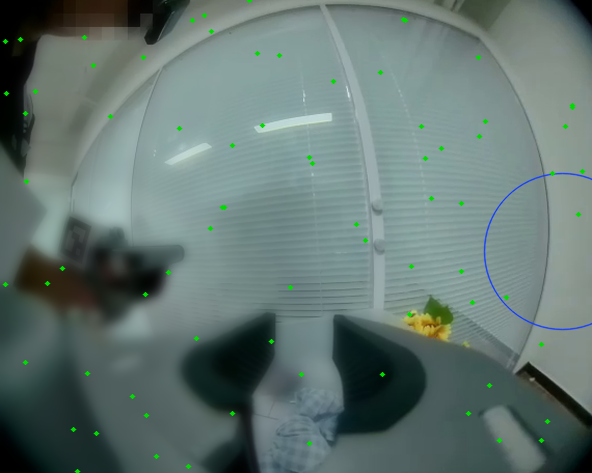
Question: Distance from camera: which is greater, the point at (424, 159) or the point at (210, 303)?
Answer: the point at (210, 303)

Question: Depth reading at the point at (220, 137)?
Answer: 49.3 cm

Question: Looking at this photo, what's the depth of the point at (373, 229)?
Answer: 39.7 cm

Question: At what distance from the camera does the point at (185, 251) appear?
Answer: 55.1 cm

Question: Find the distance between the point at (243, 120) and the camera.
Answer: 47.3 cm

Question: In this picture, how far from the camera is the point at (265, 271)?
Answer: 49.2 cm

